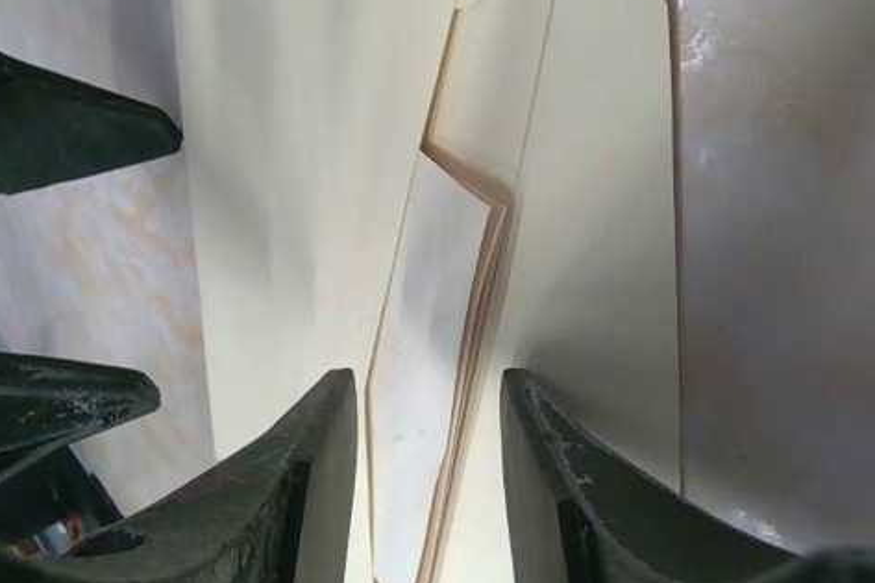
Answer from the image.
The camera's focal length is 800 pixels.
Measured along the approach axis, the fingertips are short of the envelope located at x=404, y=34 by 4.0 centimeters.
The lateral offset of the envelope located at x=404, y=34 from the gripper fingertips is 0.4 centimeters to the left.
